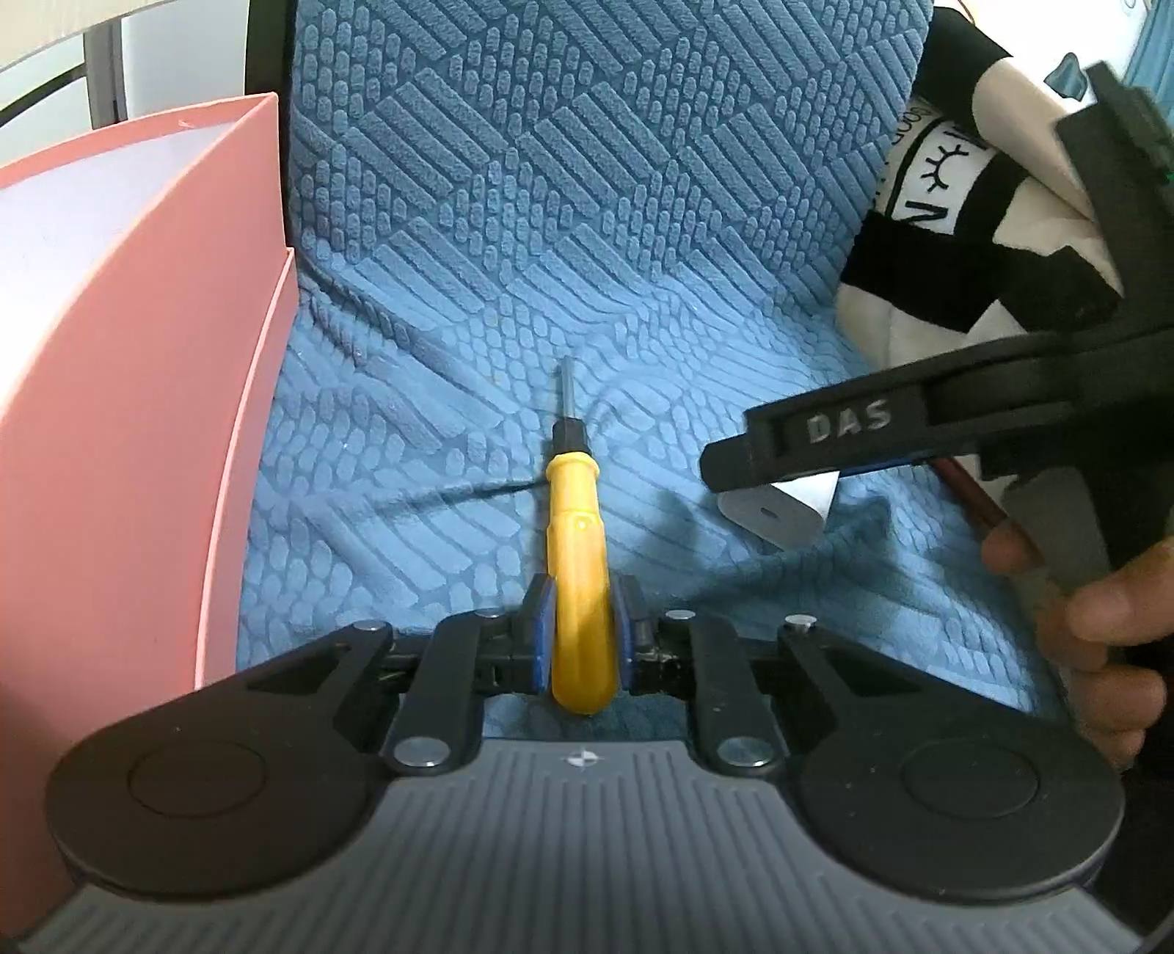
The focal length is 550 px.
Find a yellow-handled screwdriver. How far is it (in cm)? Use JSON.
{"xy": [585, 674], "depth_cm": 13.6}
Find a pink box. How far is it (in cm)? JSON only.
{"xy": [144, 332], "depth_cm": 9.3}
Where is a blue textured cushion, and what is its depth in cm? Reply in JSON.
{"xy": [637, 187], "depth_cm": 27.9}
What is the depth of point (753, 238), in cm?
31.3
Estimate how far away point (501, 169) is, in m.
0.257
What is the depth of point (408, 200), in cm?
25.3
